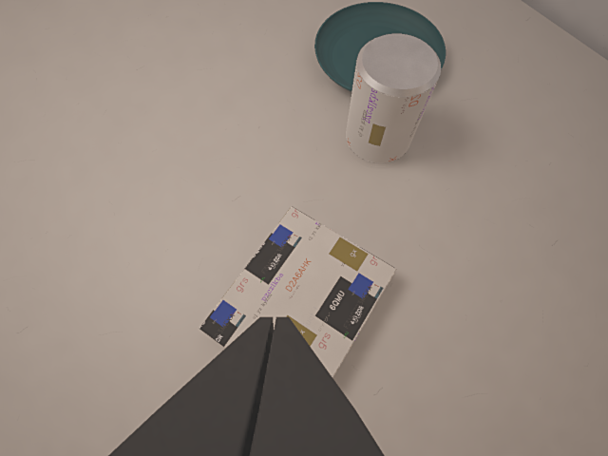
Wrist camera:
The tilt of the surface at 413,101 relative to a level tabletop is 90 deg.
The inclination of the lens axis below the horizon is 67 deg.
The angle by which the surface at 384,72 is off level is 0 deg.
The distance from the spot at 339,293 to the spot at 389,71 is 197 mm.
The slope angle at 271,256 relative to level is 0 deg.
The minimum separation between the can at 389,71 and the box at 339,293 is 100 mm.
